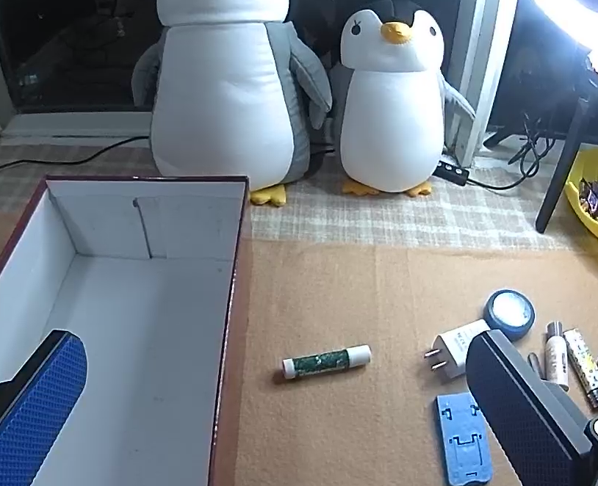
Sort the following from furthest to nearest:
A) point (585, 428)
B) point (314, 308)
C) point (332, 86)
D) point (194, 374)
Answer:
point (332, 86)
point (314, 308)
point (194, 374)
point (585, 428)

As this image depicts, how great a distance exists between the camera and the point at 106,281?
41.7 centimetres

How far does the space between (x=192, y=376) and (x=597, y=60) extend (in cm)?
51.3

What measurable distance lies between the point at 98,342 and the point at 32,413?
12.58 inches

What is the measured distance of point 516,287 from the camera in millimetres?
427

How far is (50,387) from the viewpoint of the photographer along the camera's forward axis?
0.086m

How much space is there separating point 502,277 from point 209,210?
301 millimetres

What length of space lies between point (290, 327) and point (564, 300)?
28.7 cm

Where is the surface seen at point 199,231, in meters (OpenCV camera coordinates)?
(-0.093, -0.010, 0.415)

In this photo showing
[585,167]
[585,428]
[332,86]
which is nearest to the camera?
[585,428]

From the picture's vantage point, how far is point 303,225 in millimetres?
485

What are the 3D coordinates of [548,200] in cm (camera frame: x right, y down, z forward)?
(29.4, -4.5, 47.2)

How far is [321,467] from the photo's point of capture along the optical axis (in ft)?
1.002

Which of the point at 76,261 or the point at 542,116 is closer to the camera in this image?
the point at 76,261

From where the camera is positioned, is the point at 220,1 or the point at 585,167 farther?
the point at 585,167

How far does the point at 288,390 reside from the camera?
351 millimetres

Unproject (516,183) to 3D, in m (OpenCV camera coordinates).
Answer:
(0.279, -0.071, 0.529)

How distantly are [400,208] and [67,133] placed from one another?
480mm

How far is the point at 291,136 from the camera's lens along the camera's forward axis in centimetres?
47.1

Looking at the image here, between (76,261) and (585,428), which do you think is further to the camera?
(76,261)

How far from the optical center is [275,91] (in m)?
0.433

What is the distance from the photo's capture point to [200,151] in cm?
45.2

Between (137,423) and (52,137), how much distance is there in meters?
0.469
